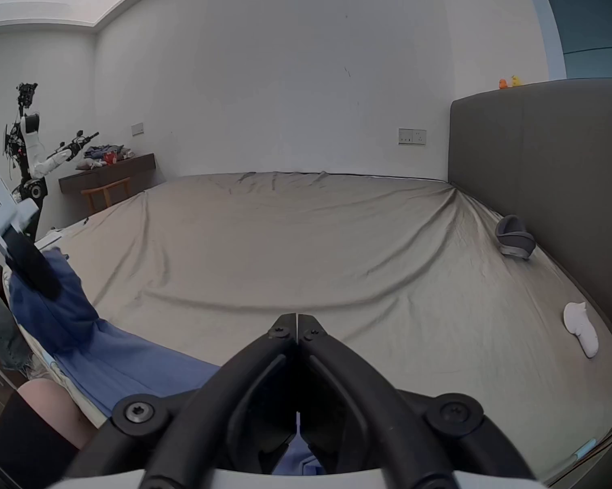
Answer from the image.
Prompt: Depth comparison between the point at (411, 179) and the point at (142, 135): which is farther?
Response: the point at (142, 135)

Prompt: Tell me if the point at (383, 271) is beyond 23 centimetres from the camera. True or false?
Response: true

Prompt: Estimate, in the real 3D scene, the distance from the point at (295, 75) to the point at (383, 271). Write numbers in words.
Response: one hundred thirty-one centimetres

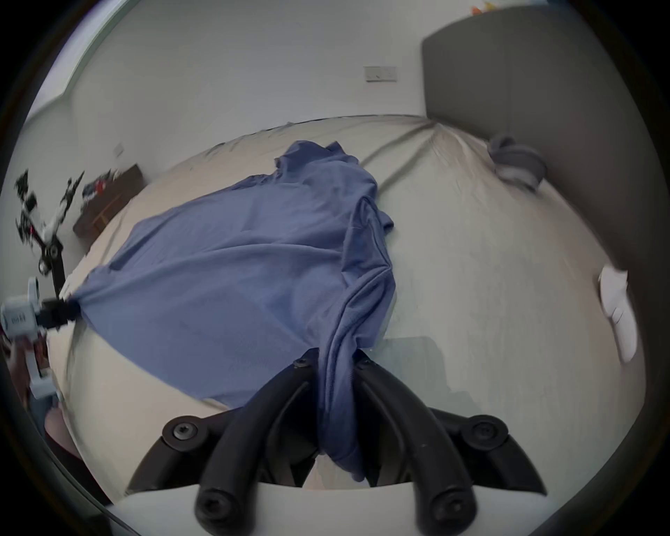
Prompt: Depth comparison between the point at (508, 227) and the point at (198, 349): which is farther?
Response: the point at (508, 227)

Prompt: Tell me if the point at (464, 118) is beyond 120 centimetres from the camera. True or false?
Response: false

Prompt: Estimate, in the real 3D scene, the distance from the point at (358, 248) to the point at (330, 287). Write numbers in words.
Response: four centimetres

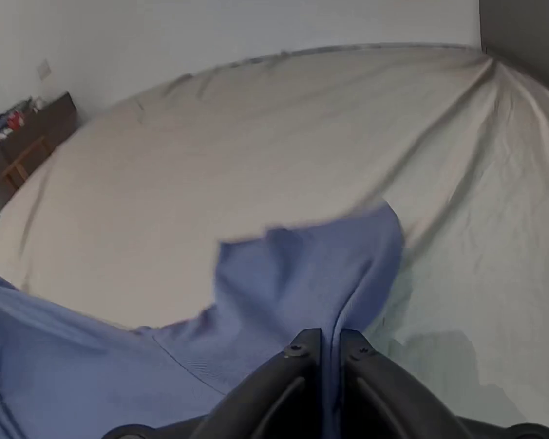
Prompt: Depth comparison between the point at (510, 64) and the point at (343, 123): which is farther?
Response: the point at (510, 64)

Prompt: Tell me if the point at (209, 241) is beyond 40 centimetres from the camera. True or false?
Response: false

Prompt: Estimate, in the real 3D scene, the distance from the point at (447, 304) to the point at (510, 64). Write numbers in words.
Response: eighty-six centimetres

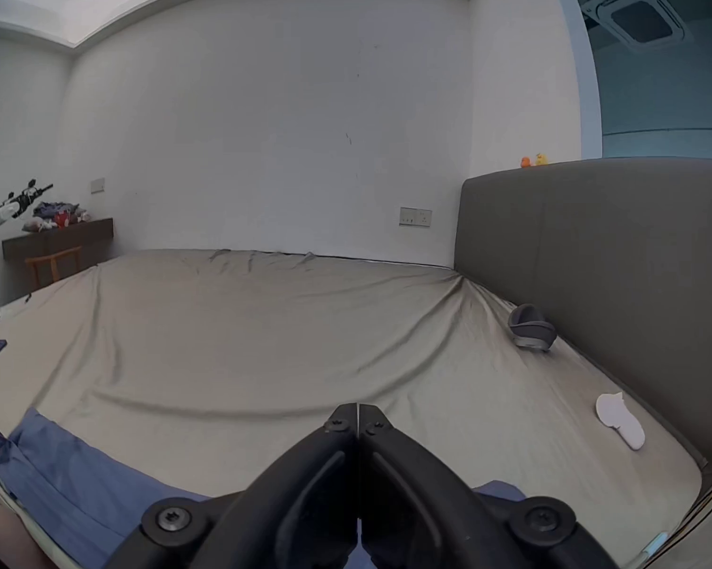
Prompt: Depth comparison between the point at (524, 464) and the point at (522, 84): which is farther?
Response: the point at (522, 84)

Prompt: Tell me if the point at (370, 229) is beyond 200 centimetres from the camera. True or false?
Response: false

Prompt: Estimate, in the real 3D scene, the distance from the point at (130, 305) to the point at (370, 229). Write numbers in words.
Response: one hundred sixteen centimetres

